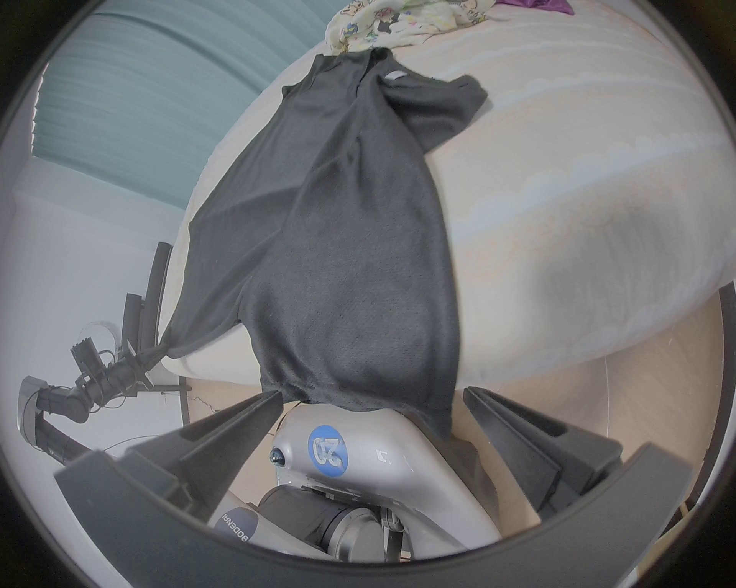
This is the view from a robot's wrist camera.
Q1. So which is further, point (x=356, y=260) or point (x=298, y=177)?
A1. My answer is point (x=298, y=177).

Q2. Depth of point (x=305, y=165) from the viewer in cm?
A2. It's 16.5 cm away.

Q3. In the actual world, point (x=320, y=307) is how far from point (x=481, y=279) in cm?
A3. Estimated: 8.7 cm.

Q4. Out of point (x=320, y=307) and point (x=268, y=226), which one is the farther away?
A4. Point (x=268, y=226), I'd say.

Q5. Based on this photo, what's the distance between point (x=268, y=226) and point (x=305, y=165) in cm?
A5. I get 6.9 cm.

Q6. Give me the range from the camera to point (x=283, y=218). Measure in cm.
A6. It's roughly 16.2 cm from the lens.

Q7. Does point (x=481, y=279) fall at a range of less than 6.1 cm from the camera?
A7. Nope.

